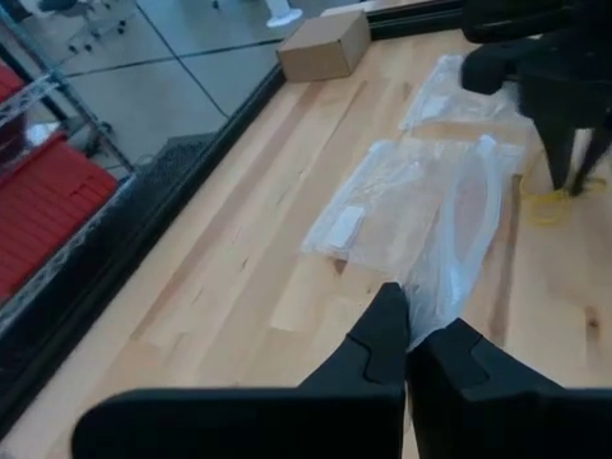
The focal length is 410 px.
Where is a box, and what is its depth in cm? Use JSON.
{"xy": [323, 51], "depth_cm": 56.8}
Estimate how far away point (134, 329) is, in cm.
36.2
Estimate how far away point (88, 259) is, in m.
0.71
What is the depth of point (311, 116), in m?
0.53
